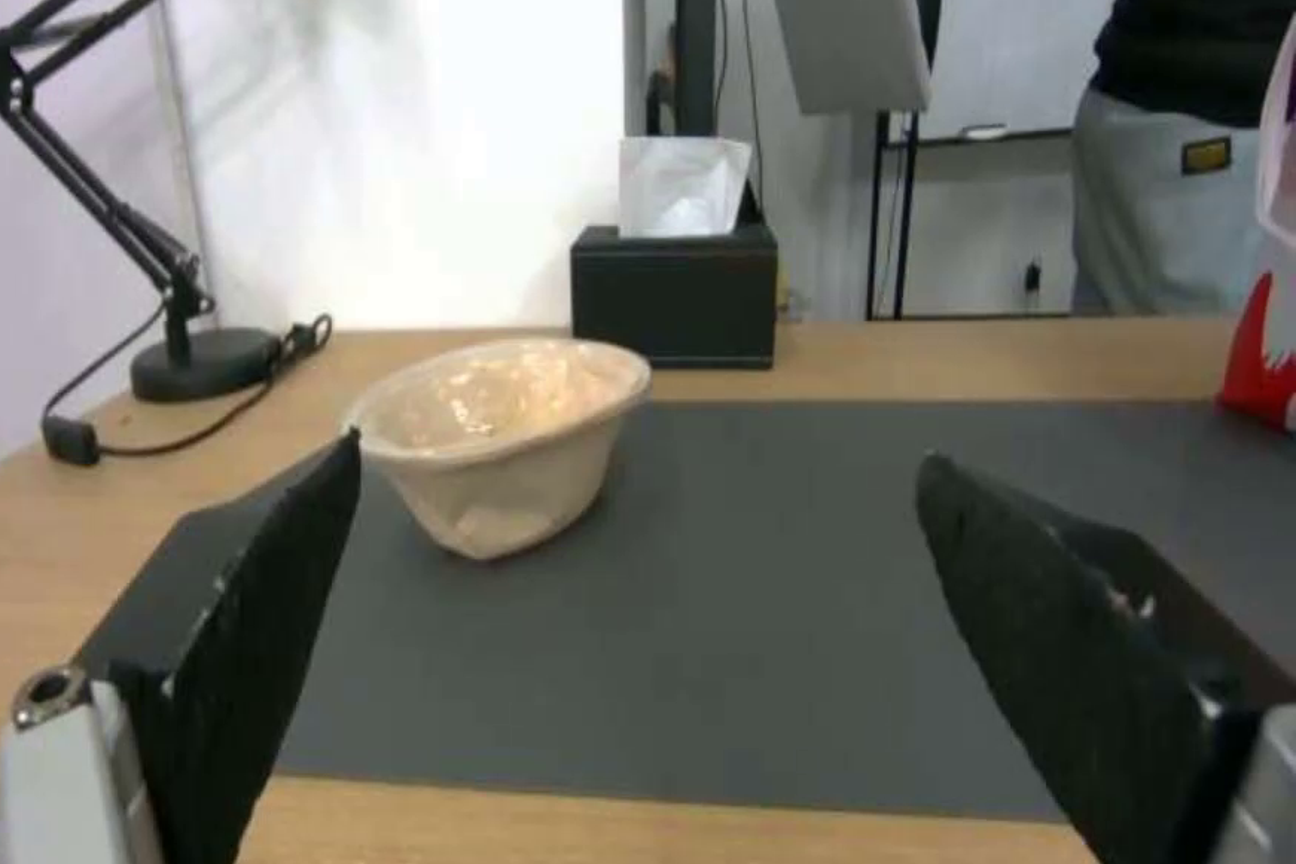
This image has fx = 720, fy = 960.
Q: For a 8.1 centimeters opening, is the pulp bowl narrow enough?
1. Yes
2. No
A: 2. No
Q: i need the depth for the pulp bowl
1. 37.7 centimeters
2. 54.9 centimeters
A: 1. 37.7 centimeters
